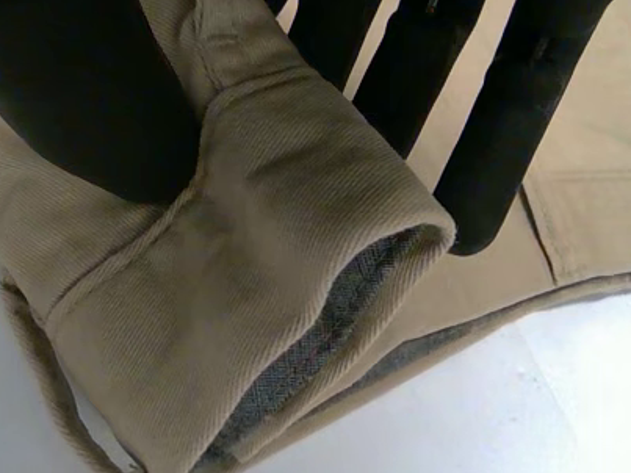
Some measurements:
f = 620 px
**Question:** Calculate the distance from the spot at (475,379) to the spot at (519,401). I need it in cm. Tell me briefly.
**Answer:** The spot at (519,401) lies at a distance from the spot at (475,379) of about 2 centimeters.

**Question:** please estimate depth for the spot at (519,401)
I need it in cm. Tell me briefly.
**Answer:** The z-distance from the camera to the spot at (519,401) is 20 centimeters.

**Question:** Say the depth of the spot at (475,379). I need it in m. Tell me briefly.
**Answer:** The spot at (475,379) appears at a camera distance of 0.19 meters.

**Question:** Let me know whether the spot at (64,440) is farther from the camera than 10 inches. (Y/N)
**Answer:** N

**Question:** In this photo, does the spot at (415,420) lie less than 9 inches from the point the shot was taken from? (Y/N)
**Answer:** Y

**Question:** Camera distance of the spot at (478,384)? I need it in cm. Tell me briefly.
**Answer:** The camera sees the spot at (478,384) at a depth of 19 centimeters.

